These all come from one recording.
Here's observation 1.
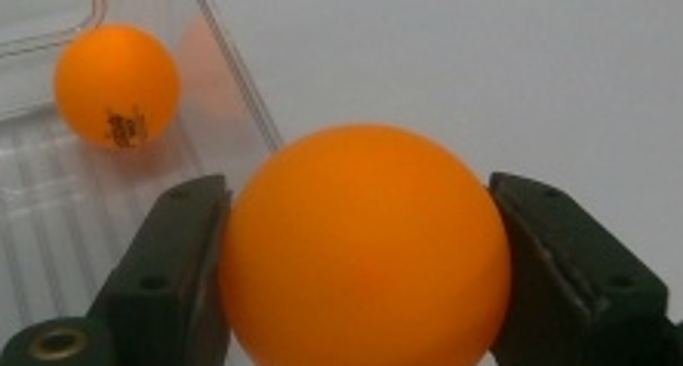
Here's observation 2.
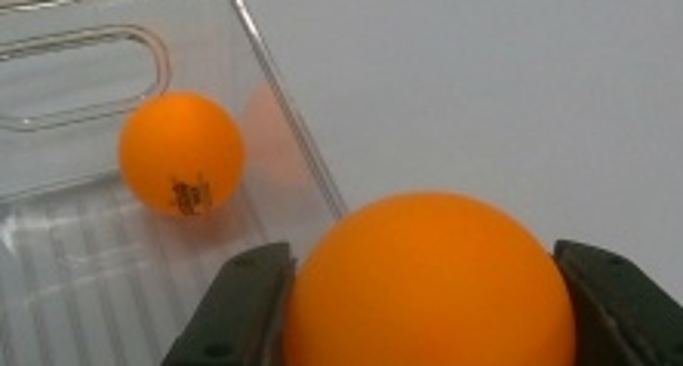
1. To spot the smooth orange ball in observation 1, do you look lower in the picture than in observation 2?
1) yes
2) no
2
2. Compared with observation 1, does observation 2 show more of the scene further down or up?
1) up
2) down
1
